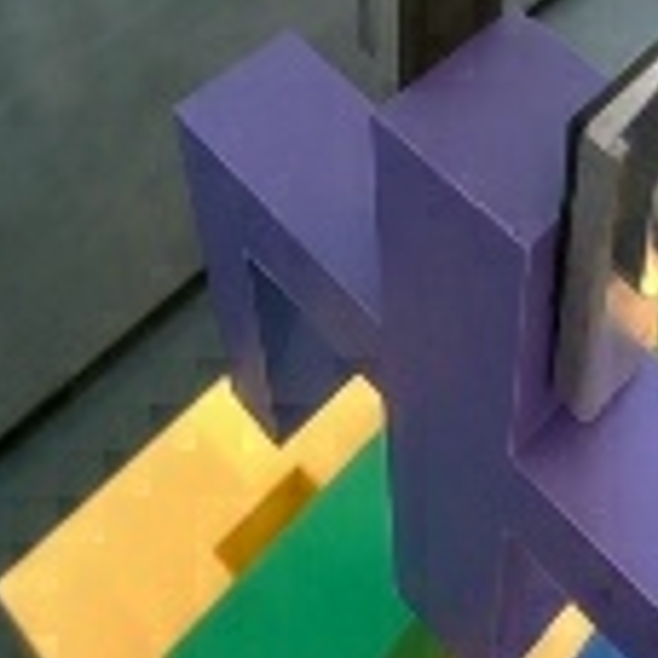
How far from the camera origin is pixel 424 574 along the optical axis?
0.186 meters

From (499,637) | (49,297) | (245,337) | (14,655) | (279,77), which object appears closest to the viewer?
(499,637)

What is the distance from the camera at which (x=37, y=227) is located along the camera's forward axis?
356mm

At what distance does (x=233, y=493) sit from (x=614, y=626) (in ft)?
0.500

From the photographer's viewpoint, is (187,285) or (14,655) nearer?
(14,655)

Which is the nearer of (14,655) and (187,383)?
(14,655)

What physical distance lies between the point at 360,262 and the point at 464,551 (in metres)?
0.045

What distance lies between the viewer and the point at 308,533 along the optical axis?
22.7 cm

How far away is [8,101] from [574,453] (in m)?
0.274

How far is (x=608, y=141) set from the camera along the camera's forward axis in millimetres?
107

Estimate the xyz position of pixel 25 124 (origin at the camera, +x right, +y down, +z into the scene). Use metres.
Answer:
(-0.109, -0.055, 0.356)

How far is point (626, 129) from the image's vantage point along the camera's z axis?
107mm

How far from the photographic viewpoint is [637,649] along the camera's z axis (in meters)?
0.134

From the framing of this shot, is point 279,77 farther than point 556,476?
Yes

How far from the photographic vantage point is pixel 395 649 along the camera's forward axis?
0.213 metres

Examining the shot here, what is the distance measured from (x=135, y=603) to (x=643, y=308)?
167 millimetres

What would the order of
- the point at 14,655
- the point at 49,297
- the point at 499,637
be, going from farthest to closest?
the point at 49,297 > the point at 14,655 > the point at 499,637

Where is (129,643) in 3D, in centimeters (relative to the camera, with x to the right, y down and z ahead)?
(-5.3, 6.4, 24.6)

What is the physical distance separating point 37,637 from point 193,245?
0.163 m

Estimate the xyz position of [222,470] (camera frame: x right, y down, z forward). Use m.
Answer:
(-0.031, 0.032, 0.275)

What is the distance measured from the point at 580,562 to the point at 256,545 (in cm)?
15.3

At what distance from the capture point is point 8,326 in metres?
0.350

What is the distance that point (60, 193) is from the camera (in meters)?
0.361
